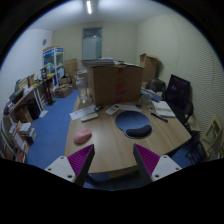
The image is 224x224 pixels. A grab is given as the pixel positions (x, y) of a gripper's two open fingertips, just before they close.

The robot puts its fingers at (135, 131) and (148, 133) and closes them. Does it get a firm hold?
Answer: No

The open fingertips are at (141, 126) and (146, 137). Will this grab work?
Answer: Yes

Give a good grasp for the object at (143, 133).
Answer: [[137, 127], [143, 138]]

